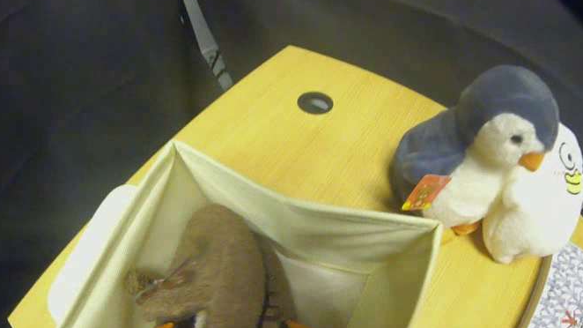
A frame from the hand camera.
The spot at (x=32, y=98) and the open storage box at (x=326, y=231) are 66 cm apart.
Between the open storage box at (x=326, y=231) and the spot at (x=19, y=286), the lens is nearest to the open storage box at (x=326, y=231).
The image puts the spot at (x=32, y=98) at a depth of 43 cm.
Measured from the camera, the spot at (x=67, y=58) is 45 cm away.
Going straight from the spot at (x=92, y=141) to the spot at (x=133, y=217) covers 62 cm.
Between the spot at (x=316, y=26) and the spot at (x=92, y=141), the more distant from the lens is the spot at (x=92, y=141).
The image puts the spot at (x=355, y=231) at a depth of 17 cm.
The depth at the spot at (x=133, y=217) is 17 cm.
